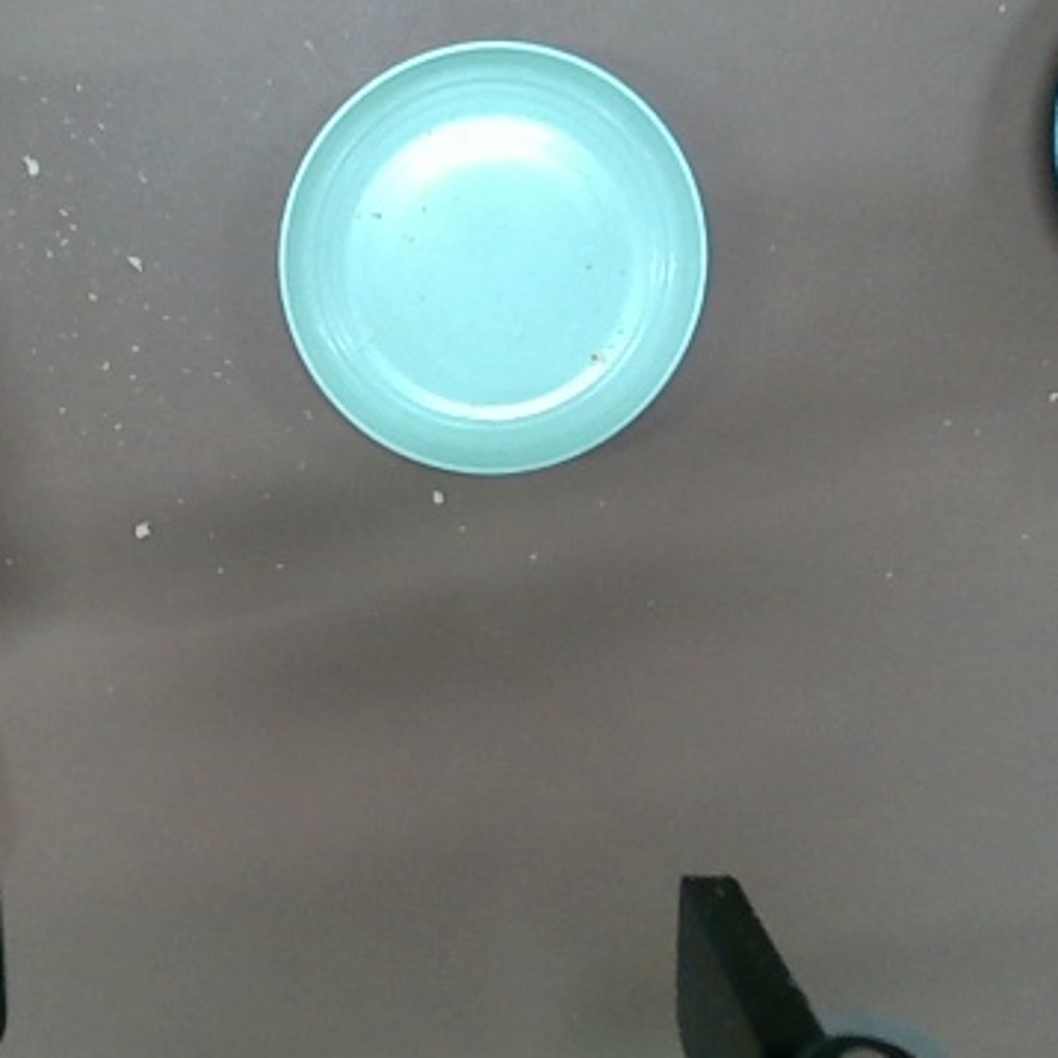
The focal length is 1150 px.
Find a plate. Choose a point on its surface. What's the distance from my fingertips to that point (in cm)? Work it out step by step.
Where the fingertips would meet: at (345, 901), depth ≈ 16.4 cm
Plate: at (489, 264), depth ≈ 54.9 cm
Ahead = object depth - fingertip depth = 54.9 - 16.4 = 38.5 cm
Right of the fingertips ≈ 4.5 cm
Down from the fingertips ≈ -16.0 cm
Straight-line distance = √(ahead² + right² + down²) = √(38.5² + 4.5² + (-16.0)²) = 41.9 cm
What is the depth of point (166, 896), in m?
0.633
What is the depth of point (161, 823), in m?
0.622
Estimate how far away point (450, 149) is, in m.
0.536
